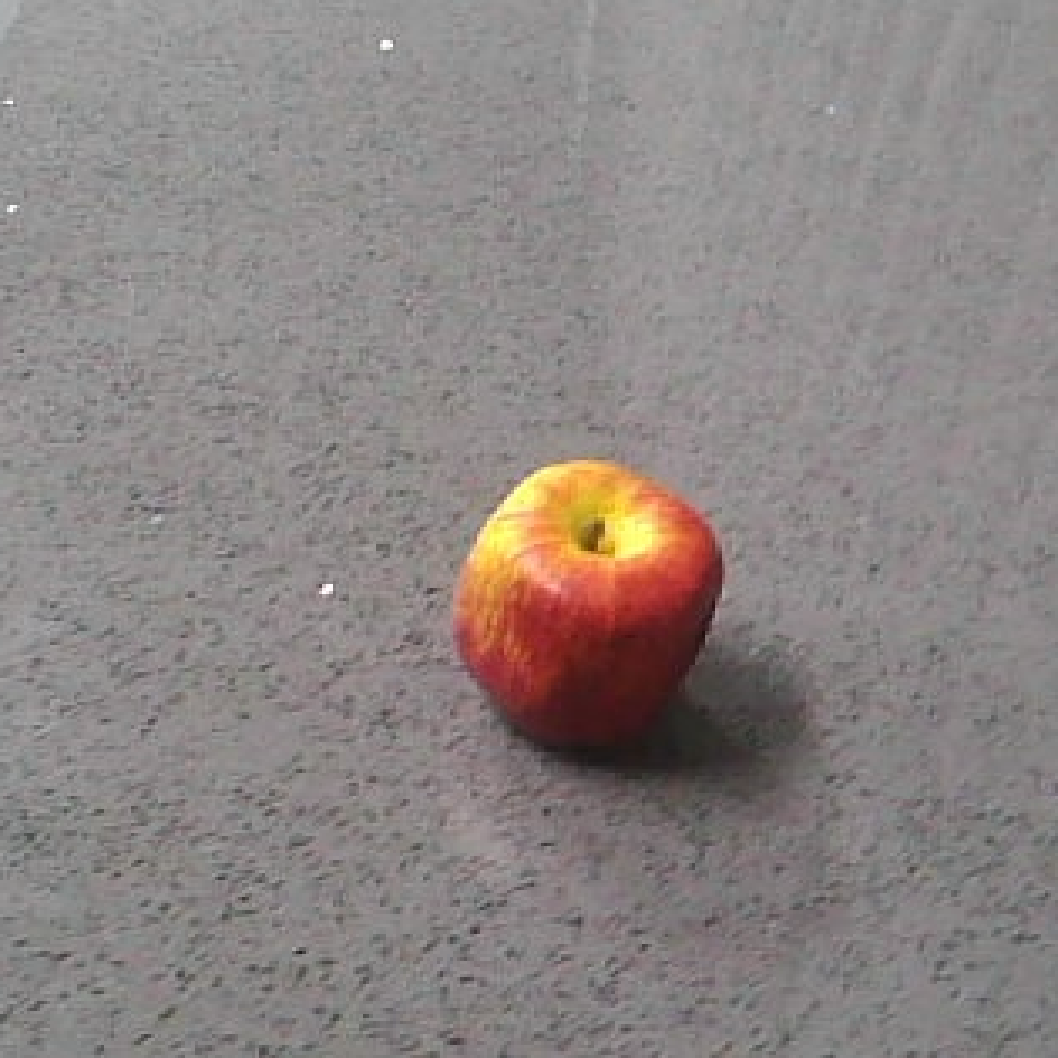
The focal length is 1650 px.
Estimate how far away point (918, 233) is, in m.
0.735
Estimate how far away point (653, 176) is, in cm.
75.1
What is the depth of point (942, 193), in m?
0.772
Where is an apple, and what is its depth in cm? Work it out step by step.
Position in the image: (589, 602)
Edges: (517, 728), (649, 479)
Size in pixels = sqrt((649 - 517)^2 + (728 - 479)^2) = 282 px
Actual size: about 7.6 cm
Distance from the camera = focal length * actual size / size in pixels = 1650 * 7.6 / 282 = 44.5 cm
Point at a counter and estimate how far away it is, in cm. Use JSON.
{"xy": [327, 132], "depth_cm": 75.2}
